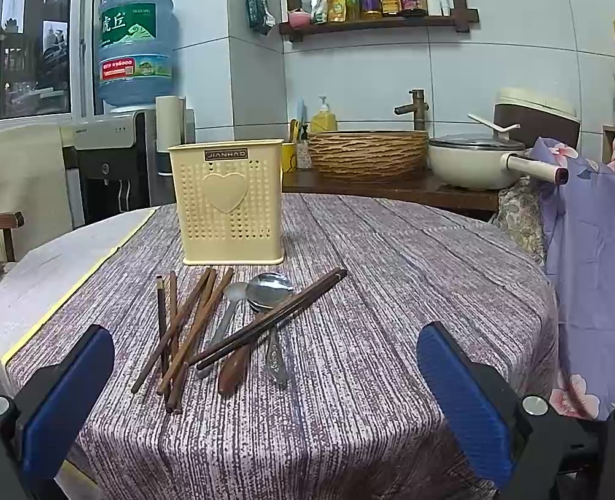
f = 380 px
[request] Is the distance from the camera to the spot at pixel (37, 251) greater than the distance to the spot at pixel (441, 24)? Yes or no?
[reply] no
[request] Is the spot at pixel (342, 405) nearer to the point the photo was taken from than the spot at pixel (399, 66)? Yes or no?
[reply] yes
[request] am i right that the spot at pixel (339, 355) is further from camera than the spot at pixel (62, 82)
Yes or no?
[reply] no
